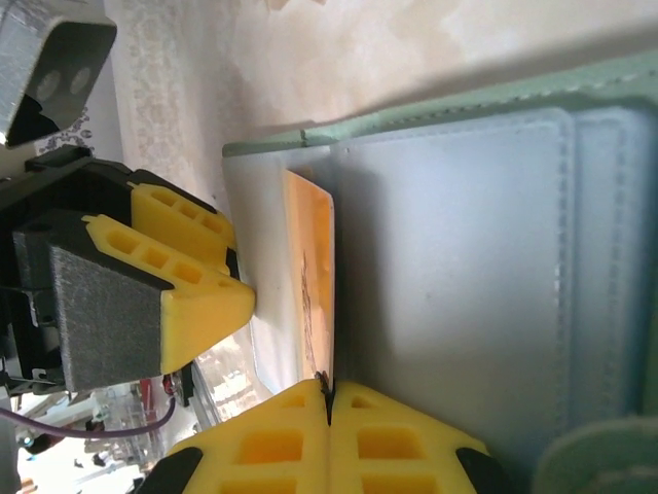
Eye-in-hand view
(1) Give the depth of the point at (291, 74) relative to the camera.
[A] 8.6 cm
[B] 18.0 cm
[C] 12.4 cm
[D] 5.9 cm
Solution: [C]
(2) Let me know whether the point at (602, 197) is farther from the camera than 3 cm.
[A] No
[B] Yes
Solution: [B]
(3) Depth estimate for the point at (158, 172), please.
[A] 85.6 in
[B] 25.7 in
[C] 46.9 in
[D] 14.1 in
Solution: [D]
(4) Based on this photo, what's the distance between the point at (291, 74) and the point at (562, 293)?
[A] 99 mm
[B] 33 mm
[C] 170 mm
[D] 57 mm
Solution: [A]
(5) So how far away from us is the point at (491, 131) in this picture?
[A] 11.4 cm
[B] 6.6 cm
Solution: [B]
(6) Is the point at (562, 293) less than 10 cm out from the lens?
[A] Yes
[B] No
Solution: [A]
